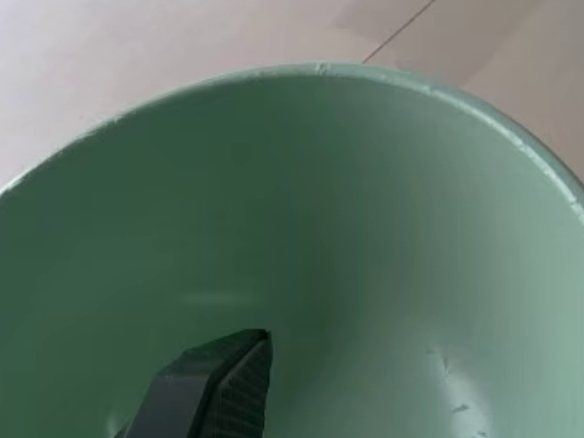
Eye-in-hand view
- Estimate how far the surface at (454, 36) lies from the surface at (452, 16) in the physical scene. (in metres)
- 0.010 metres.
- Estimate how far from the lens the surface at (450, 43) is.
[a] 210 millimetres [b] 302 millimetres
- a
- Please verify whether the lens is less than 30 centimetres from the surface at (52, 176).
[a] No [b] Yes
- b
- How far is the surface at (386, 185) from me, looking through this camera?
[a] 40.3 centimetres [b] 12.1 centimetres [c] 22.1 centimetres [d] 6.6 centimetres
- b
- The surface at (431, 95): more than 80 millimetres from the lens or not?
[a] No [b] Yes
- b
